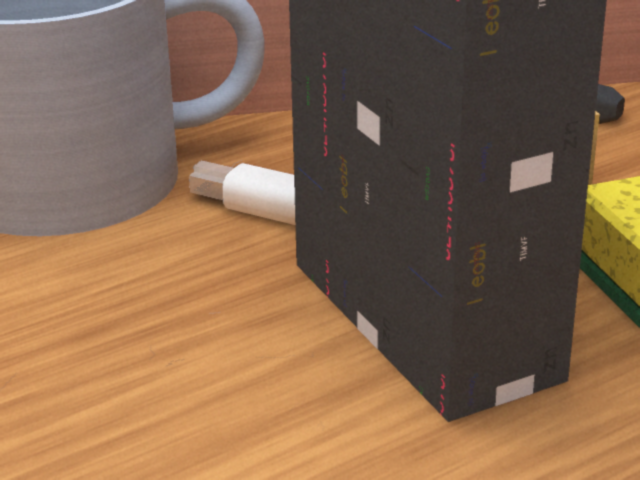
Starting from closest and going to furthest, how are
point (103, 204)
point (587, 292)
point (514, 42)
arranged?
point (514, 42), point (587, 292), point (103, 204)

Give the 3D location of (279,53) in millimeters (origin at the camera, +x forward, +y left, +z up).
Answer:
(501, 16, 74)

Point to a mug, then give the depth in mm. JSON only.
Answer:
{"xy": [100, 108], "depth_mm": 411}

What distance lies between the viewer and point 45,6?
1.543ft

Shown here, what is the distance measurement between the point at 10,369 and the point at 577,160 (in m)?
0.168

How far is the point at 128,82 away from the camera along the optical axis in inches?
16.33

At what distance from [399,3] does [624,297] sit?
0.127 metres

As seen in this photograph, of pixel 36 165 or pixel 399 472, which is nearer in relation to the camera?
pixel 399 472

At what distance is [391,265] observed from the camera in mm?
343

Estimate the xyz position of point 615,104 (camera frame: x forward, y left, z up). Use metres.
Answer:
(0.490, -0.115, 0.052)

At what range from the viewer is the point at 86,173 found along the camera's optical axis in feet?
1.375

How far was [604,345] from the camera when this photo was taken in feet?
1.200

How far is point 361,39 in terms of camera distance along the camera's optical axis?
1.073ft

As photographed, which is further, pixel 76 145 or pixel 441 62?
pixel 76 145

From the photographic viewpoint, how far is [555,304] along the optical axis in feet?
1.094

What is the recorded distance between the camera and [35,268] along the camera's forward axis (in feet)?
1.340

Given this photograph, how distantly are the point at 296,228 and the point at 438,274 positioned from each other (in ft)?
0.290

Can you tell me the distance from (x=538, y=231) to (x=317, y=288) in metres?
0.096
